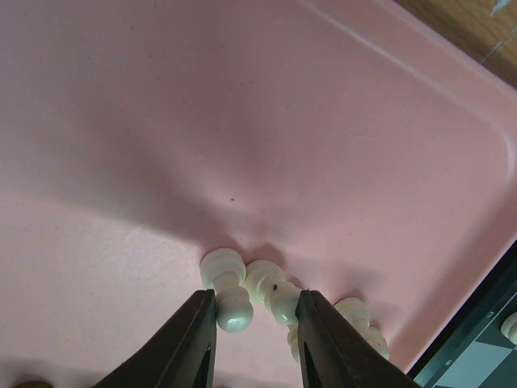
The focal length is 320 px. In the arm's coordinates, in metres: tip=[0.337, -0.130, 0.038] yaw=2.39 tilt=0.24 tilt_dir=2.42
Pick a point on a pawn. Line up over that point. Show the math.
Pawn: at (223, 268)
Spot straight below the gripper: (253, 297)
Gap right in the picture ≈ -0.008 m
Gap up in the picture ≈ 0.004 m
Picture right, in the arm's axes = (cos(yaw), sin(yaw)) = (cos(2.39), sin(2.39)) = (-0.731, 0.683)
Picture up, in the arm's axes = (-sin(yaw), cos(yaw)) = (-0.683, -0.731)
Move = gap right × picture right + gap up × picture up = -0.008 × (-0.731, 0.683) + 0.004 × (-0.683, -0.731) = (0.003, -0.008) m
Goal = tip + move = (0.337, -0.130) + (0.003, -0.008) = (0.340, -0.138) m
Length of the move = √(0.003² + (-0.008)²) = 0.009 m
Lined up before the move (within 0.02 m)? 0.009 < 0.02, so yes
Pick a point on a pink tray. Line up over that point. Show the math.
Pink tray: at (320, 137)
Spot straight below the gripper: (253, 297)
Gap right in the picture ≈ 0.027 m
Gap up in the picture ≈ 0.046 m
Picture right, in the arm's axes = (cos(yaw), sin(yaw)) = (cos(2.39), sin(2.39)) = (-0.731, 0.683)
Picture up, in the arm's axes = (-sin(yaw), cos(yaw)) = (-0.683, -0.731)
Move = gap right × picture right + gap up × picture up = 0.027 × (-0.731, 0.683) + 0.046 × (-0.683, -0.731) = (-0.051, -0.015) m
Goal = tip + move = (0.337, -0.130) + (-0.051, -0.015) = (0.286, -0.145) m
Length of the move = √((-0.051)² + (-0.015)²) = 0.053 m
Lined up before the move (within 0.02 m)? 0.053 ≥ 0.02, so no
